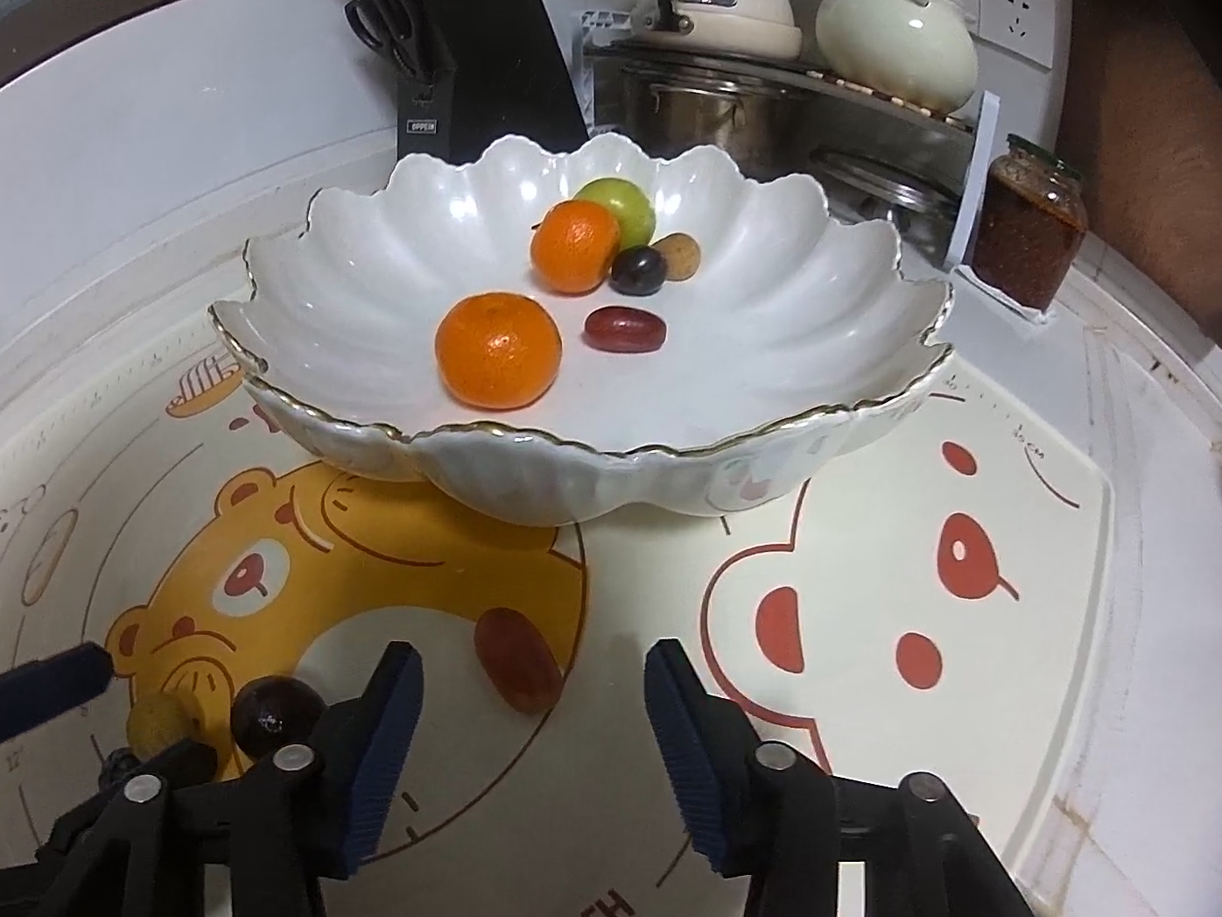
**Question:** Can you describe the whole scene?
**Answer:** A large white bowl with a wavy, gold-trimmed rim sits on a mat printed with cartoon animals, and it holds two orange citrus fruits along with green, red, dark and tan items. A few more small fruits lie on the mat near the black gripper fingers. Behind the bowl are a black holder with scissors, a shelf with pots and kettle-like items, and a jar of reddish-brown contents.

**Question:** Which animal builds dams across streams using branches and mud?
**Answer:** The beaver

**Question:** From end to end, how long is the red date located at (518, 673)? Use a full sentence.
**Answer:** At full length, the red date located at (518, 673) measures close to 3.1 cm.

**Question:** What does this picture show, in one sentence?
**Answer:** A black two-fingered gripper is over a cartoon-printed mat on a kitchen counter, in front of a white scalloped bowl holding several pieces of fruit.

